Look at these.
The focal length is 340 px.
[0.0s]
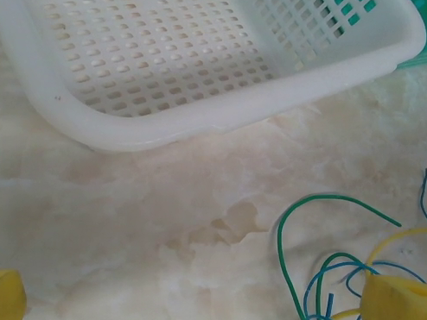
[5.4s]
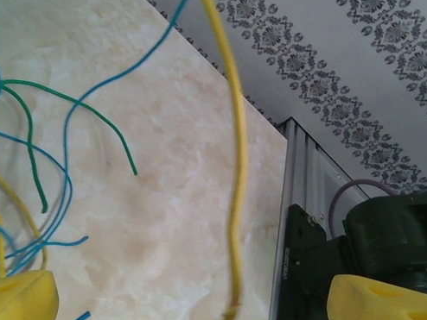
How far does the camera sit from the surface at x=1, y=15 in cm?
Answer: 28.4
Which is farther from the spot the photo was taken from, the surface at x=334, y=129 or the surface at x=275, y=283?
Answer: surface at x=334, y=129
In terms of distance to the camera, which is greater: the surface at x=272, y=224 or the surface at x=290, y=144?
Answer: surface at x=290, y=144
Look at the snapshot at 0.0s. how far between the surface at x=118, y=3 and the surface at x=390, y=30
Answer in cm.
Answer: 20.8
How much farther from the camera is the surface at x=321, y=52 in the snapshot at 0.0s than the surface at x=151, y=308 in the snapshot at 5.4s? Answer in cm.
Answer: 4.7
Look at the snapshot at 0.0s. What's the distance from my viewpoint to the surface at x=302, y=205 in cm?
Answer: 27.6
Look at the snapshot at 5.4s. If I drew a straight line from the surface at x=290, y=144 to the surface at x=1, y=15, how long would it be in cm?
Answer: 43.3
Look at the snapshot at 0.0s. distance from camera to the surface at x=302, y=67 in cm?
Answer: 30.7
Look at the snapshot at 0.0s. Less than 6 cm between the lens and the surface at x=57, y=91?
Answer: No.
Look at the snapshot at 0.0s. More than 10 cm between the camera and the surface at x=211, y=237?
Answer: Yes.
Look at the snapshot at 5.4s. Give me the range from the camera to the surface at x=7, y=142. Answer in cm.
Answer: 23.1
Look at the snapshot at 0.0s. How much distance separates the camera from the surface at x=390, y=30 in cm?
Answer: 24.7
